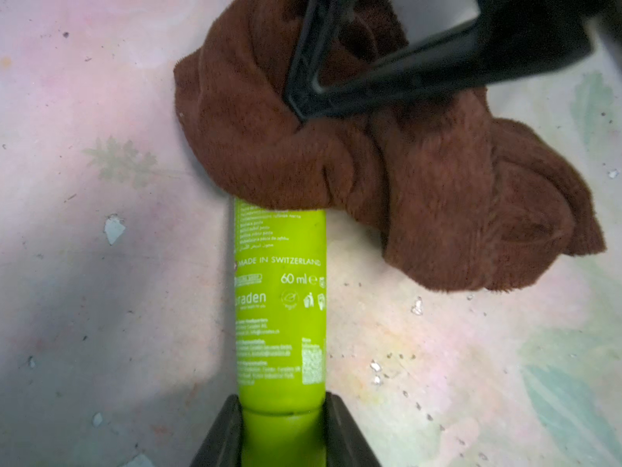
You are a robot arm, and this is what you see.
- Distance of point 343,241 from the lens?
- The distance between the lens and point 343,241 is 11.6 cm.
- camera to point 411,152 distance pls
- The estimated depth of point 411,152 from the camera is 8.6 cm.
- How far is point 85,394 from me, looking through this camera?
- Relative to the camera, point 85,394 sits at a depth of 9.4 cm.
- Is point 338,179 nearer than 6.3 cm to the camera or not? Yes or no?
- No
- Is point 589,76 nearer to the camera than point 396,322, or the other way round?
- Between point 396,322 and point 589,76, the one more in the foreground is point 396,322.
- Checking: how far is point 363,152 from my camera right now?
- By my estimate, point 363,152 is 9.4 cm from the camera.
